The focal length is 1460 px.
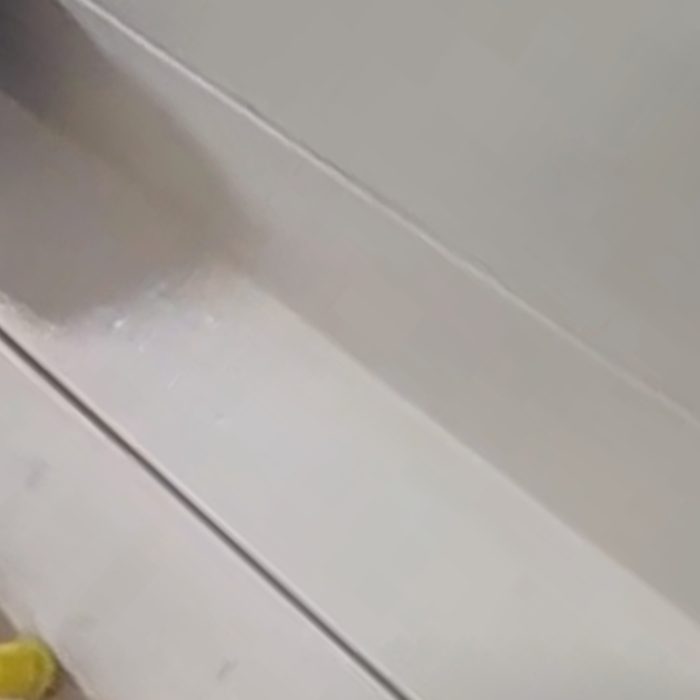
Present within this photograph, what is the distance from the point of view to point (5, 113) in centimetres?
37.2

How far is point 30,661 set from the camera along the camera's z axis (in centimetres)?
34.4

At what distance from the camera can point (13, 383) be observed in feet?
1.21

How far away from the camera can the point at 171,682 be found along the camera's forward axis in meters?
0.34

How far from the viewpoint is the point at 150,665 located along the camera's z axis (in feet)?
1.12

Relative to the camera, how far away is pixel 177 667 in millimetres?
338

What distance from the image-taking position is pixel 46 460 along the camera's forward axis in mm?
359

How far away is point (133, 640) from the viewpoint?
1.131 ft

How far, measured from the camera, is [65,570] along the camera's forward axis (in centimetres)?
35.5
